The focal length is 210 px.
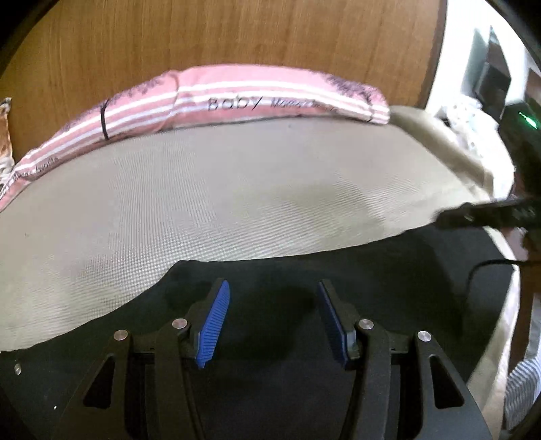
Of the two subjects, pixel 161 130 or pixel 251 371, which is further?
pixel 161 130

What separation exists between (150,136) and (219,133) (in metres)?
0.123

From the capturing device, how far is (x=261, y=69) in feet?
1.048

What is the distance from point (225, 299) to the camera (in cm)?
11.2

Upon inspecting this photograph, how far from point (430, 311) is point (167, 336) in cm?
19.8

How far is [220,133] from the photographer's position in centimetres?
31.0

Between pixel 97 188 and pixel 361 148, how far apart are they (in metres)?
0.444

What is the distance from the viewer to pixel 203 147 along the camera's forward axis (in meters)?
0.280

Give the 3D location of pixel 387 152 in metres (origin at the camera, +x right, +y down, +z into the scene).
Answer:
(0.245, -0.159, 0.368)

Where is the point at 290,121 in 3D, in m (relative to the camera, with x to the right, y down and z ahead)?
(0.037, -0.211, 0.371)

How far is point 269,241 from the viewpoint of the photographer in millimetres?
194

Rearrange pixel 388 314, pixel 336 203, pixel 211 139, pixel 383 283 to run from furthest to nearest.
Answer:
pixel 211 139
pixel 336 203
pixel 383 283
pixel 388 314

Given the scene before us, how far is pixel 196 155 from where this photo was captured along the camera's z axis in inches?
10.47

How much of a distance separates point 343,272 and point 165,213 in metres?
0.182

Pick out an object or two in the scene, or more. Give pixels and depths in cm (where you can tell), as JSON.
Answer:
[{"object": "wooden headboard", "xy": [237, 37]}, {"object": "pink striped blanket", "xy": [237, 98], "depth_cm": 30.3}, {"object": "black pants", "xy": [372, 288], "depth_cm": 15.7}]

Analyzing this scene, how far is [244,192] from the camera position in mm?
231

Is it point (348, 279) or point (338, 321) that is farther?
point (348, 279)

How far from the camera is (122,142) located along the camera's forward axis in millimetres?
270
